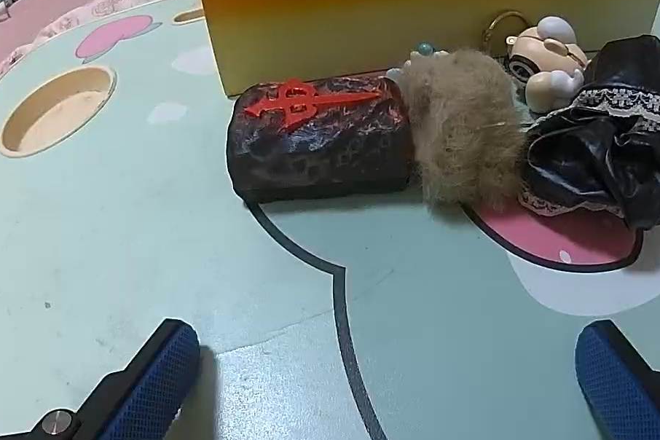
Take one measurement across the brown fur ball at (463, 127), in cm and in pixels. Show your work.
Real size ~ 3.5 cm
Endpoints: (413, 142), (523, 110)
Apparent size = sqrt((523 - 413)**2 + (142 - 110)**2) = 115 px
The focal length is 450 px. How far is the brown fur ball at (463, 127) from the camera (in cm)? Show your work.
Depth = focal length * real size / apparent size = 450 * 3.5 / 115 = 13.7 cm
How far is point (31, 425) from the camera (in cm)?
8.9
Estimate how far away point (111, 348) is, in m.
0.110
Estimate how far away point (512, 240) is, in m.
0.138
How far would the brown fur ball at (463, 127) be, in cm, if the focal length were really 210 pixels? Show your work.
Depth = focal length * real size / apparent size = 210 * 3.5 / 115 = 6.4 cm
